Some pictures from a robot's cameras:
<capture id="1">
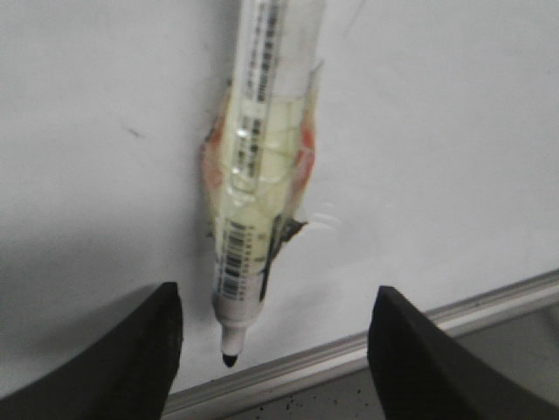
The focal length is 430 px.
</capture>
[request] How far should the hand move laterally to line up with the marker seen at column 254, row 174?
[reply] 0.5 cm left
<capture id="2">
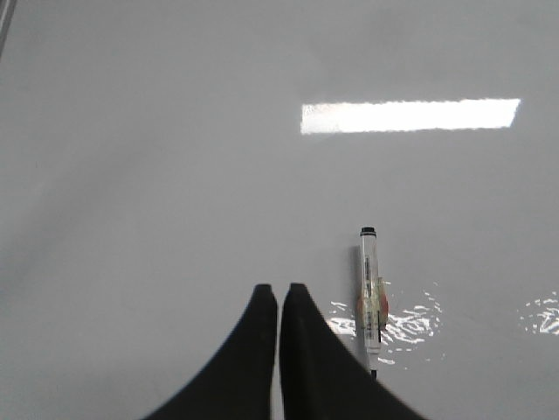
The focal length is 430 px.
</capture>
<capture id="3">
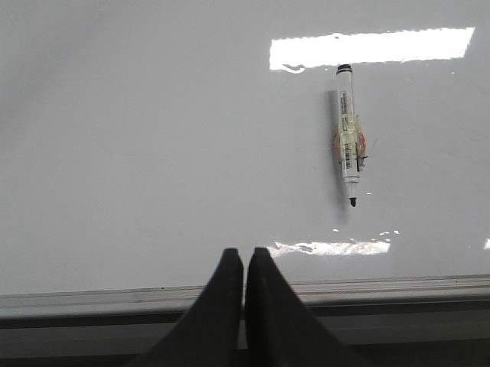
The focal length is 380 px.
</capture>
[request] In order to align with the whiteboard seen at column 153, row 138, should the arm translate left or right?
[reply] left
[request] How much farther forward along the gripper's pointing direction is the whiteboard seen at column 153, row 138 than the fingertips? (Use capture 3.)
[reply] 26.0 cm
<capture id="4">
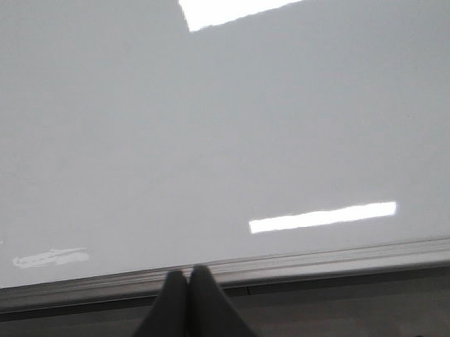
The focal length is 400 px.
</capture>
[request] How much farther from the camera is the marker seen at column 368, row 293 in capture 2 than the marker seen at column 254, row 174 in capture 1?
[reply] 30.8 cm
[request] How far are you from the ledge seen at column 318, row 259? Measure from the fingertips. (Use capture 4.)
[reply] 20.7 cm
